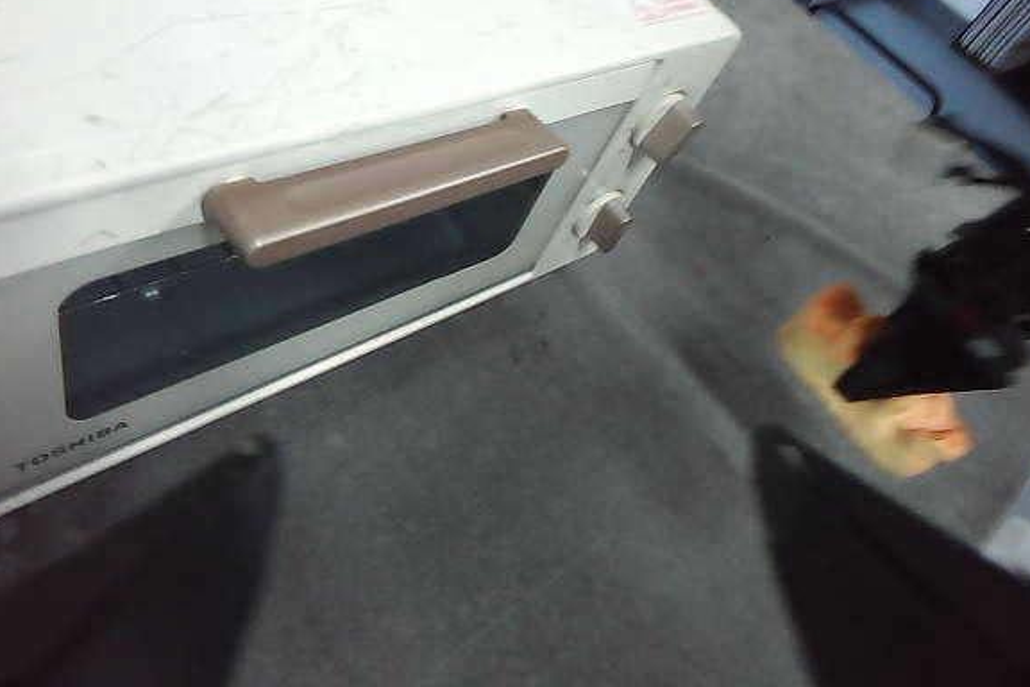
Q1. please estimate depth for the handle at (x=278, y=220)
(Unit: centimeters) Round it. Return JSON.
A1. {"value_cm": 24}

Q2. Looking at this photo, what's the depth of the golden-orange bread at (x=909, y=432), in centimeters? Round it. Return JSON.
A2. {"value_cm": 44}

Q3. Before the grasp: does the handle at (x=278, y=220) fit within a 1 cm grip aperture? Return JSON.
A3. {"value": false}

